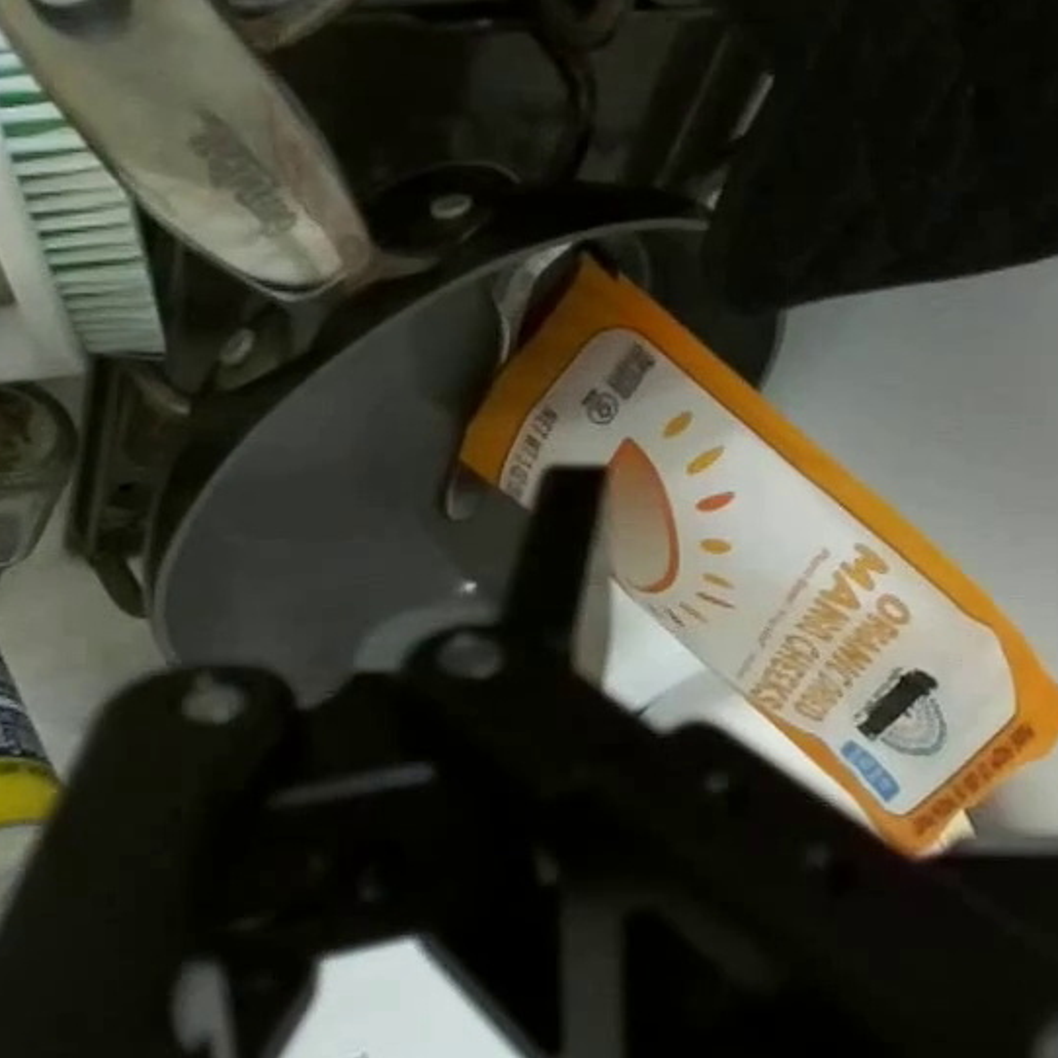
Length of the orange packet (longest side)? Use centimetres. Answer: That's around 18.9 centimeters.
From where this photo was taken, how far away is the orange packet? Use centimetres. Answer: Approximately 39.6 centimeters.
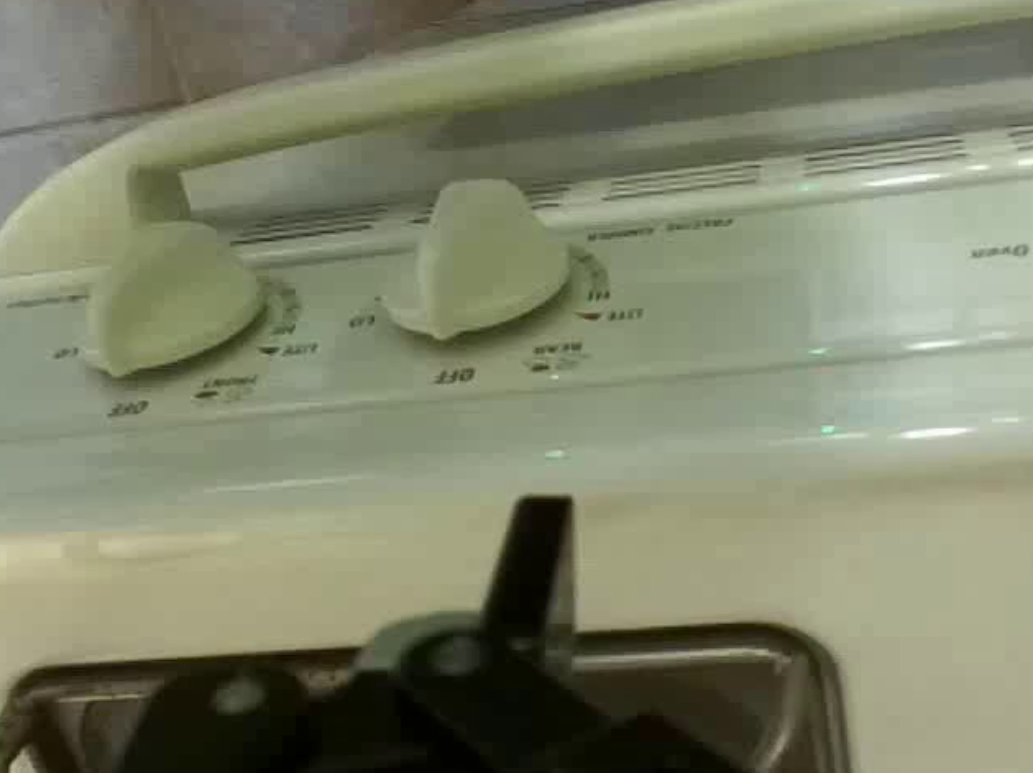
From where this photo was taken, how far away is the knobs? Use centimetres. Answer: Approximately 31.6 centimeters.
